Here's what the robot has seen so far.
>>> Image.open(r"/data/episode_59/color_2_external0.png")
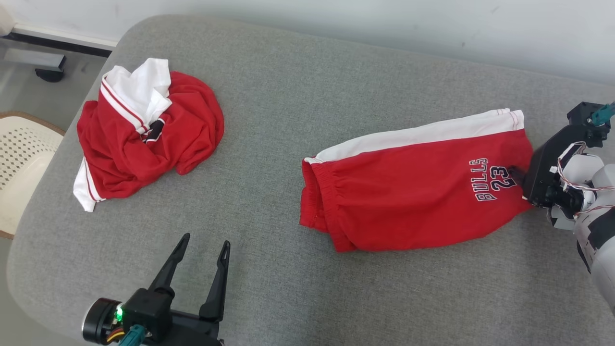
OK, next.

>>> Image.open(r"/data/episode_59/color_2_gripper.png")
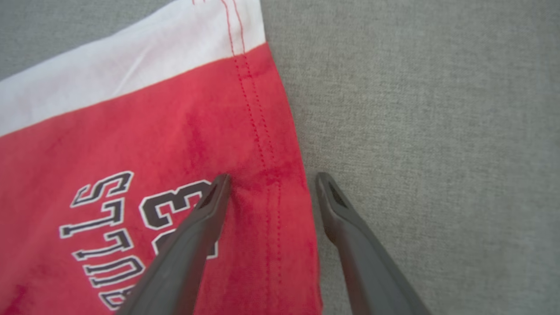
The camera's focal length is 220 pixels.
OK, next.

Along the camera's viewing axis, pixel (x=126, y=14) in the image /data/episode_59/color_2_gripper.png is 0.132 metres out.
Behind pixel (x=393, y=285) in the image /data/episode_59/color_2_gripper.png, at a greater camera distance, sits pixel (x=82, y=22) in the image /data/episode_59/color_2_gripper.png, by 0.080 metres.
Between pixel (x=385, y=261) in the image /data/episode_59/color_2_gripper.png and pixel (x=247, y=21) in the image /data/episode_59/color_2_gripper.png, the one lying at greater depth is pixel (x=247, y=21) in the image /data/episode_59/color_2_gripper.png.
